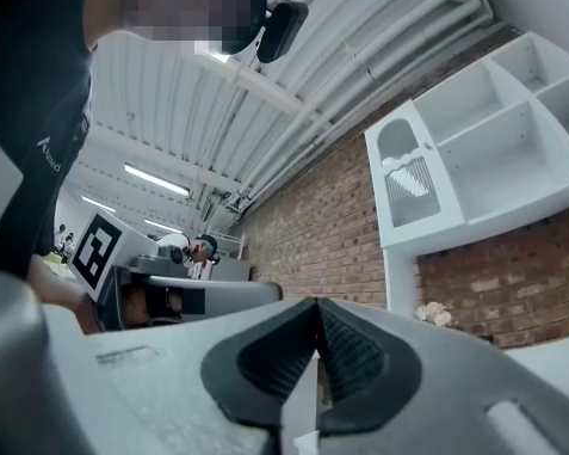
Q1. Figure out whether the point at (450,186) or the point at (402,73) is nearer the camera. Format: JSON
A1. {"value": "point at (450,186)"}

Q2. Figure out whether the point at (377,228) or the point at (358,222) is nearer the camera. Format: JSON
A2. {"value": "point at (377,228)"}

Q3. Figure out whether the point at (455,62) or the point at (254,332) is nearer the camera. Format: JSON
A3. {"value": "point at (254,332)"}

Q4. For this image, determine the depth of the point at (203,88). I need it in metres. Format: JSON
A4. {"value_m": 1.701}

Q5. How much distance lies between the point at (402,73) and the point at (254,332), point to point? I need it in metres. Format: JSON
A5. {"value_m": 1.705}

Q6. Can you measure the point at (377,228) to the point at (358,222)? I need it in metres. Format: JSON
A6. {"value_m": 0.174}

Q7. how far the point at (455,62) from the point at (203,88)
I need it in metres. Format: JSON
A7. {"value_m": 2.493}

